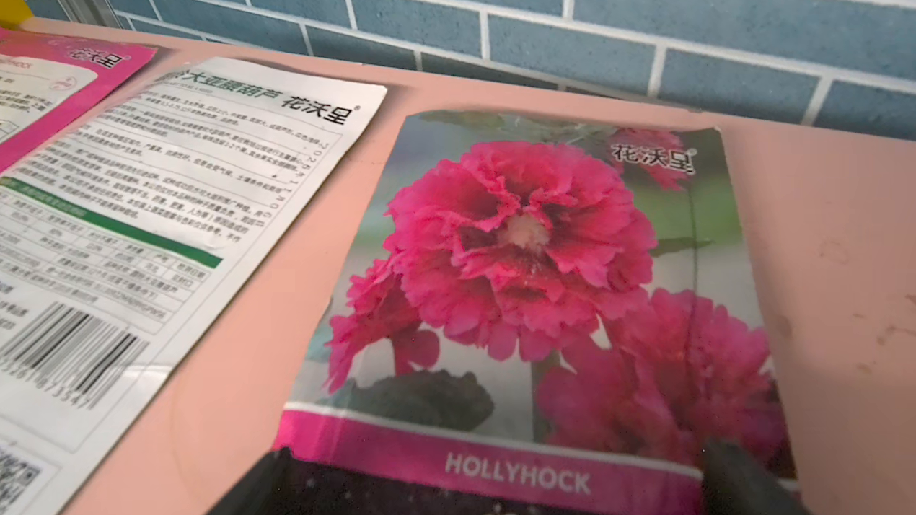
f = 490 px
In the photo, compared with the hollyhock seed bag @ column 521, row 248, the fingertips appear lower.
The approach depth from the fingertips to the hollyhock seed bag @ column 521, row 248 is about 5.0 cm.
